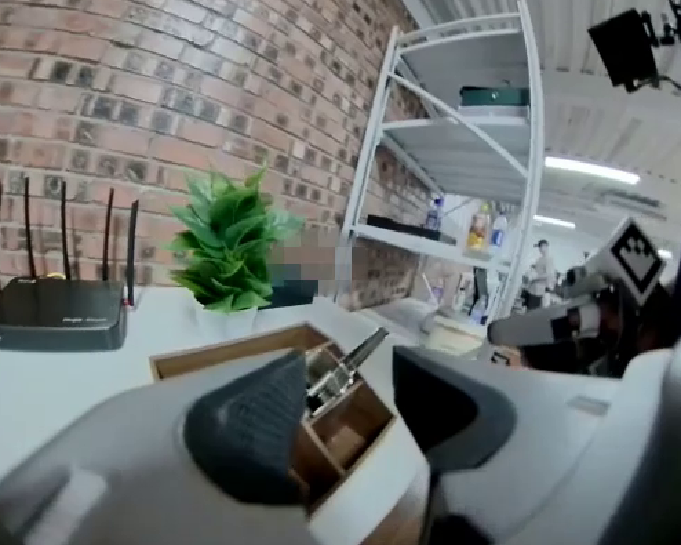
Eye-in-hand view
- Which is closer to the camera if you compare the point at (188, 348) and the point at (199, 146)?
- the point at (188, 348)
- how far away is the point at (372, 88) from the camera in this shot
Report lengths in inches. Round it.
- 26 inches
- depth from camera for the point at (440, 142)
Report lengths in inches. Round it.
- 27 inches
